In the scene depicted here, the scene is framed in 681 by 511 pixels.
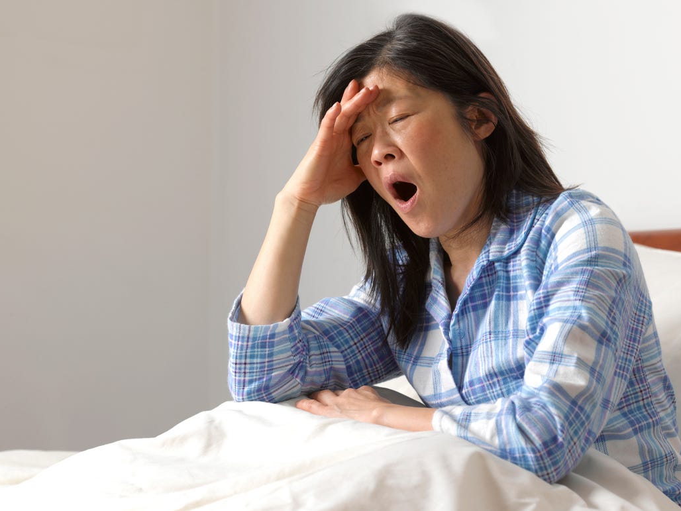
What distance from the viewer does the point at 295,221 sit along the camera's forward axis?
1.26 m

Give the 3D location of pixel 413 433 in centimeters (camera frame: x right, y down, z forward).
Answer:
(8, 19, 84)

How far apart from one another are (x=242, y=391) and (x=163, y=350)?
1739 mm

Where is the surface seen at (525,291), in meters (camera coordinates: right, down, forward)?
(0.25, 0.05, 1.06)

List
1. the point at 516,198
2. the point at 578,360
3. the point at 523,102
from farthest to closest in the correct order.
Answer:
the point at 523,102
the point at 516,198
the point at 578,360

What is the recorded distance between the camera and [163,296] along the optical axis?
286 cm

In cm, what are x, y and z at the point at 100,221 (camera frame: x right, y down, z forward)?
(-84, -12, 269)

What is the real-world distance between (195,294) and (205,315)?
0.31 ft

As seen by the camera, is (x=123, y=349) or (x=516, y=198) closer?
(x=516, y=198)

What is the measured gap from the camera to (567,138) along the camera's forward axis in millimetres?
1791

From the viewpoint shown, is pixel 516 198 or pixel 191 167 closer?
pixel 516 198

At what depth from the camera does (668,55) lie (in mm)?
1599

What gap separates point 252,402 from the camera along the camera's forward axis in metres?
1.09

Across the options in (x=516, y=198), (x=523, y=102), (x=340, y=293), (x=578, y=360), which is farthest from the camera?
(x=340, y=293)

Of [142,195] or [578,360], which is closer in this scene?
[578,360]

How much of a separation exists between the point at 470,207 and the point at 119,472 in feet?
2.04

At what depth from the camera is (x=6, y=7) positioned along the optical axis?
2.50 meters

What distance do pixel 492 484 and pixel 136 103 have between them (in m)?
2.30

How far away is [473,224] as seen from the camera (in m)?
1.18

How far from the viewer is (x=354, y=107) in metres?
1.12

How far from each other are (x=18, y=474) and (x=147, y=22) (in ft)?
6.56

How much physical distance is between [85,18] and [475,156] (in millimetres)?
1946

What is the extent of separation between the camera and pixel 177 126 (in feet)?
9.38
